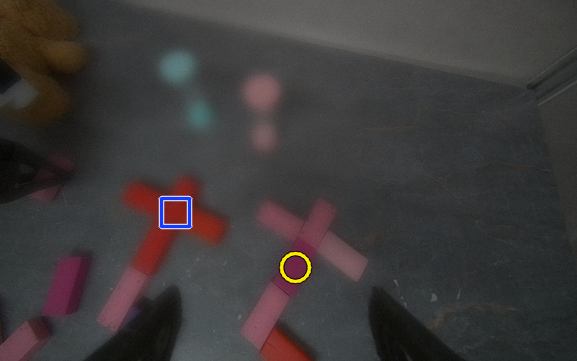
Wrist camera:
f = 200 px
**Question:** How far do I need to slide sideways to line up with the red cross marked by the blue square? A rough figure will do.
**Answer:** 141 millimetres to the left.

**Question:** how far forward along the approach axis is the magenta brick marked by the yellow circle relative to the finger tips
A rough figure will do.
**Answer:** 117 millimetres.

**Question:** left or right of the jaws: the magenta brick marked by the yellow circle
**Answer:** Right.

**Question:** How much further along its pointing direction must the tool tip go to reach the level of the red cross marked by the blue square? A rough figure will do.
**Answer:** 162 millimetres.

